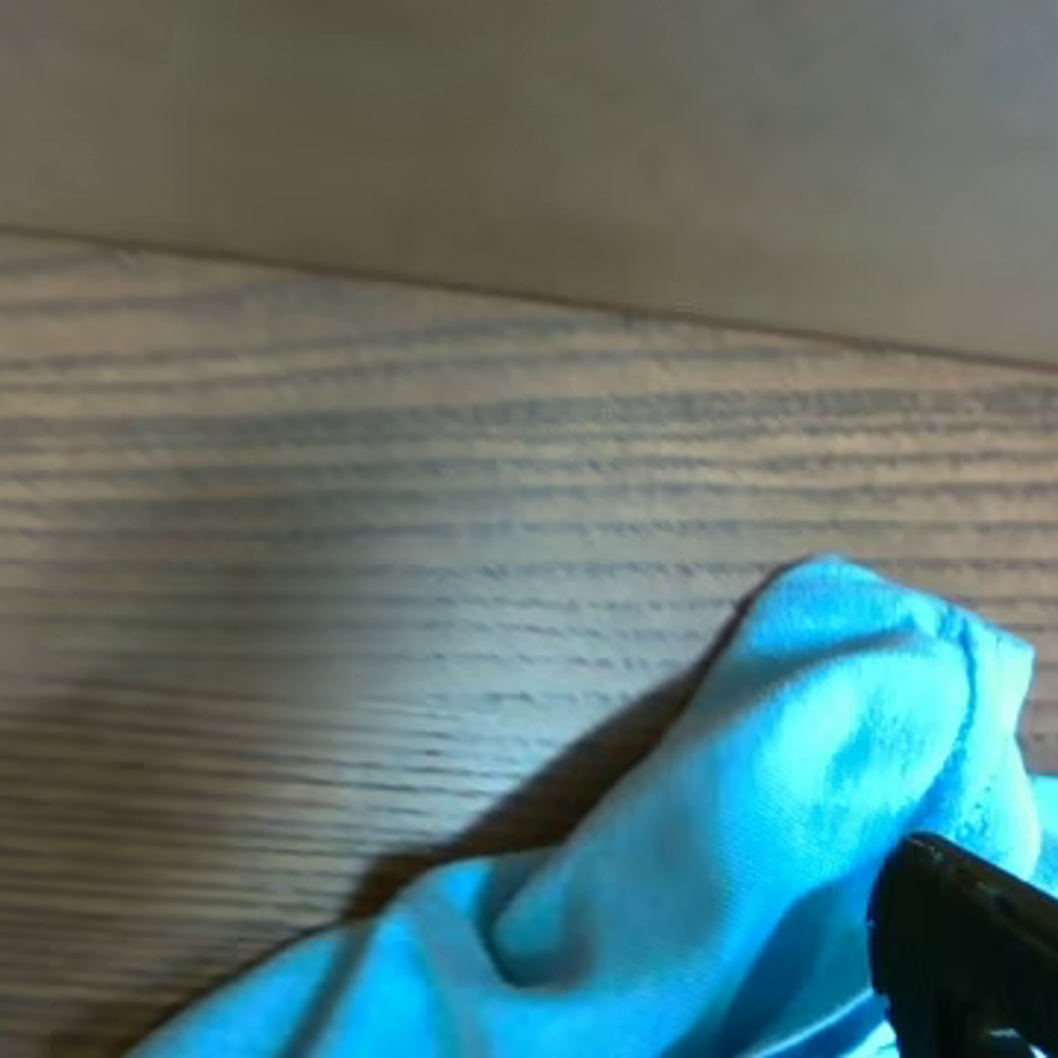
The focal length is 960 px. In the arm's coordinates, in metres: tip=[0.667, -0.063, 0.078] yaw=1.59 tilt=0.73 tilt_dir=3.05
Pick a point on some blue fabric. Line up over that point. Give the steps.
Blue fabric: pixel (656, 938)
Going straight down, the gripper lands at: (379, 837)
Error right in the picture: about 0.043 m
Error up in the picture: about -0.015 m
Picture right, in the arm's axes = (cos(yaw), sin(yaw)) = (cos(1.59), sin(1.59)) = (-0.019, 1.000)
Picture up, in the arm's axes = (-sin(yaw), cos(yaw)) = (-1.000, -0.019)
Move = error right * picture right + error up * picture up = 0.043 * (-0.019, 1.000) + (-0.015) * (-1.000, -0.019) = (0.014, 0.043) m
Goal = tip + move = (0.667, -0.063) + (0.014, 0.043) = (0.681, -0.020) m
Length of the move = sqrt(0.014^2 + 0.043^2) = 0.045 m
Already lined up (within 0.02 m)? 0.045 >= 0.02, so no
